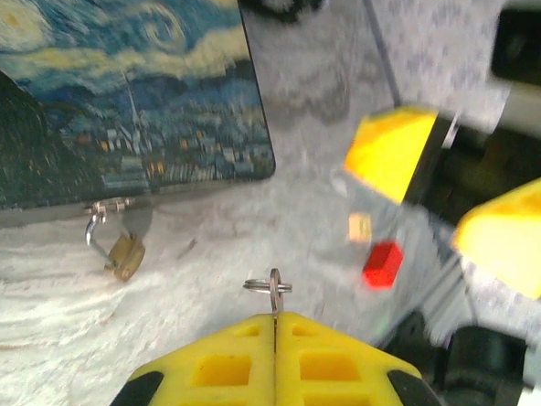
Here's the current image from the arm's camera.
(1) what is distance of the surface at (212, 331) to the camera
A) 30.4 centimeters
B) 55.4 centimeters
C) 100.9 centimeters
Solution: A)
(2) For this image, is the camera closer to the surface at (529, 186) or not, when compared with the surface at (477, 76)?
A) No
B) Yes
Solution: B)
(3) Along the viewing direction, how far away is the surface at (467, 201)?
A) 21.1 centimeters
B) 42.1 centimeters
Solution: A)
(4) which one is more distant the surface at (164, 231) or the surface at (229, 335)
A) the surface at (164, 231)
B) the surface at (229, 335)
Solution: A)
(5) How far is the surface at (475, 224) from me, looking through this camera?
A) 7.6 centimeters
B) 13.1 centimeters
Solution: B)
